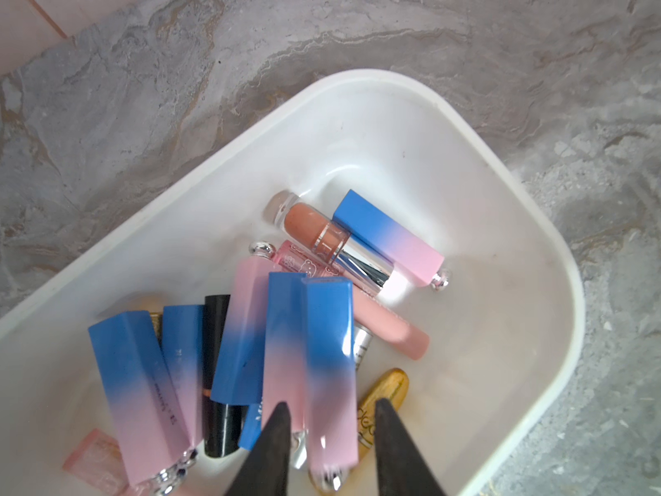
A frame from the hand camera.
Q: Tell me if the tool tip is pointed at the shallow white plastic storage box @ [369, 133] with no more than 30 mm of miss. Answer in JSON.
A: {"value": false}
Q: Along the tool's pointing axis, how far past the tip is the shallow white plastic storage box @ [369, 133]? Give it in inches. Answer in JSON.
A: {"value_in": 4.4}
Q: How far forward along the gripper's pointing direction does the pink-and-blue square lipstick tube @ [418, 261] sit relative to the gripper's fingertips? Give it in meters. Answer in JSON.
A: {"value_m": 0.083}
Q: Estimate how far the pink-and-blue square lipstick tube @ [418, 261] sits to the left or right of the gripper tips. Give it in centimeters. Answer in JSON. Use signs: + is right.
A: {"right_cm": 5.1}
